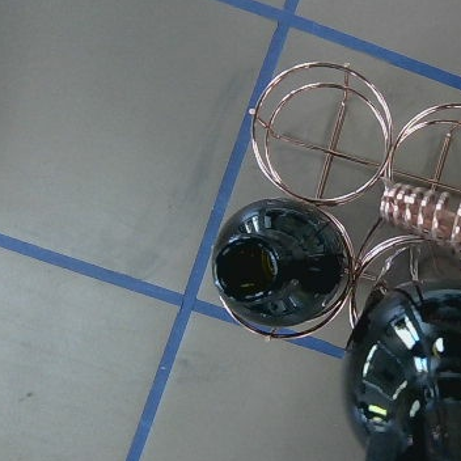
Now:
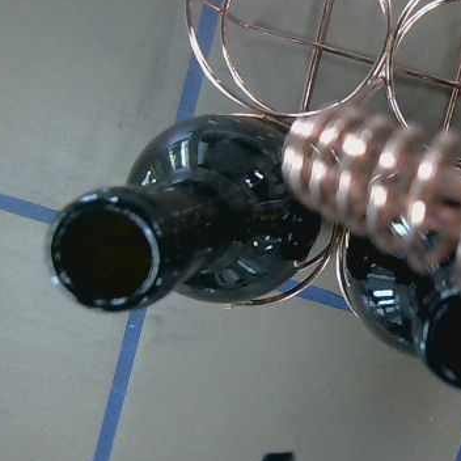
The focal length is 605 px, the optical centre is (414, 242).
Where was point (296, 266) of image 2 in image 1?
[323, 306]
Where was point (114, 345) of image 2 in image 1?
[146, 384]
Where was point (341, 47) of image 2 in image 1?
[348, 153]
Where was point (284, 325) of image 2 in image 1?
[290, 369]
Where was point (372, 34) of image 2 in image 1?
[372, 145]
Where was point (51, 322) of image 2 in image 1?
[96, 363]
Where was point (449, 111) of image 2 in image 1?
hidden
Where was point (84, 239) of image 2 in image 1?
[235, 261]
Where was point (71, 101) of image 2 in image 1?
[134, 186]
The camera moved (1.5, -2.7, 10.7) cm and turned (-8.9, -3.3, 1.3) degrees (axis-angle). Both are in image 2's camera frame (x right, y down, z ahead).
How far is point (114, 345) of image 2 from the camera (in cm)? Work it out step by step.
Match in image 1: (146, 384)
Lens distortion: small
Corrected for the turn = (146, 384) rotated by (8.9, 3.3, -1.3) degrees = (195, 291)
Parallax in x = 195 - 114 = 81 px
Pixels from centre = 195 - 414 = -219 px
Depth = (focal length * move right - pixels from centre * move ahead) / parallax = (605 * 1.5 - (-219) * 10.7) / 81 = (907.5 - (-2343.3)) / 81 = 3250.8 / 81 = 40.1 cm
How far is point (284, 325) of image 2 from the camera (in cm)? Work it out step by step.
Match in image 1: (290, 369)
Lens distortion: small
Corrected for the turn = (290, 369) rotated by (8.9, 3.3, -1.3) degrees = (330, 275)
Parallax in y = 275 - 325 = -50 px
Pixels from centre = 275 - 242 = 33 px
Depth = (focal length * move down - pixels from centre * move ahead) / parallax = (605 * (-2.7) - 33 * 10.7) / (-50) = (-1633.5 - 353.1) / (-50) = -1986.6 / (-50) = 39.7 cm
